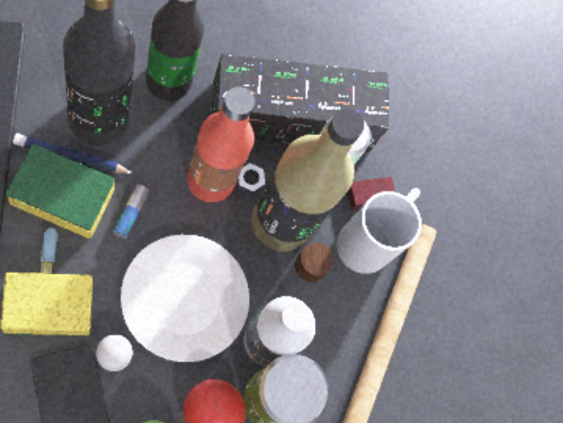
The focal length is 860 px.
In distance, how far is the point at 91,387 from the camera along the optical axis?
3.122ft

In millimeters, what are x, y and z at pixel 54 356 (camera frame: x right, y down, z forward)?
(-254, 162, 953)

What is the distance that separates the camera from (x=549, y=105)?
1.19 metres

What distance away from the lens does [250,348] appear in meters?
0.98

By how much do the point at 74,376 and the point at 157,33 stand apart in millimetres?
394

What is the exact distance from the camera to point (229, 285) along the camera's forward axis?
1016 millimetres

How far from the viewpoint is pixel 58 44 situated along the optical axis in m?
1.08

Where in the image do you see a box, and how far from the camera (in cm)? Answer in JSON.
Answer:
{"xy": [301, 96], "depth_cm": 103.5}

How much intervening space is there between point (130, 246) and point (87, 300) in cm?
9.5

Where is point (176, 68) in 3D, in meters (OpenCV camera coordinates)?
(-0.124, -0.169, 1.000)

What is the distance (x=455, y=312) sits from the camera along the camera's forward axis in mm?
1075

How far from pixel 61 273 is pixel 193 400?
0.22 meters

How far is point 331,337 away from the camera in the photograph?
1034 mm

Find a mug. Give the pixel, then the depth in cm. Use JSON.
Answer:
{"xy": [385, 226], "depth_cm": 107.0}

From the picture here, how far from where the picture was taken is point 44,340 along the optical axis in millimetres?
964

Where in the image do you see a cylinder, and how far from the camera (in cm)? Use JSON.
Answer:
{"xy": [314, 262], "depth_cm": 102.3}
